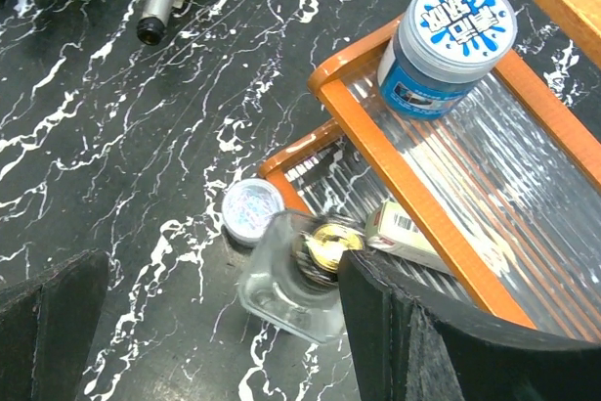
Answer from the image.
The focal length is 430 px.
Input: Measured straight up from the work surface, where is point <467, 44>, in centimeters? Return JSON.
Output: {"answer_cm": 22.4}
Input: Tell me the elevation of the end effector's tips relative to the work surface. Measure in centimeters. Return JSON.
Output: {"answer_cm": 28.8}
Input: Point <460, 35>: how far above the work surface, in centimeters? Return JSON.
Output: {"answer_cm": 22.3}
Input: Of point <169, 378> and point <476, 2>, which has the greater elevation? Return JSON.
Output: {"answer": "point <476, 2>"}
